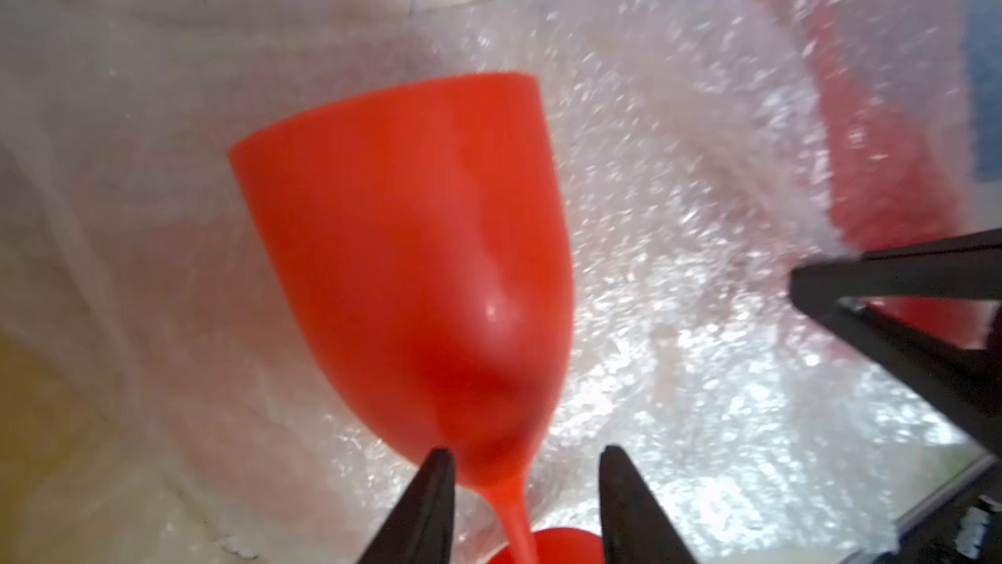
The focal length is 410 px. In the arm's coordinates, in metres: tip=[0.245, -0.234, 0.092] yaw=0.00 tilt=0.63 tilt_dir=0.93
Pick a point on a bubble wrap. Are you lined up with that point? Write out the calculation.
Bubble wrap: pixel (98, 240)
Spot straight below the gripper: (512, 455)
Offset right in the picture ~ -0.107 m
Offset up in the picture ~ 0.051 m
Picture right, in the arm's axes = (cos(yaw), sin(yaw)) = (cos(0.00), sin(0.00)) = (1.000, 0.000)
Picture up, in the arm's axes = (-sin(yaw), cos(yaw)) = (0.000, 1.000)
Move = offset right * picture right + offset up * picture up = -0.107 * (1.000, 0.000) + 0.051 * (0.000, 1.000) = (-0.107, 0.051) m
Target = tip + move = (0.245, -0.234) + (-0.107, 0.051) = (0.138, -0.183) m
Distance to move = sqrt((-0.107)**2 + 0.051**2) = 0.119 m
Lined up (within 0.02 m)? 0.119 >= 0.02, so no
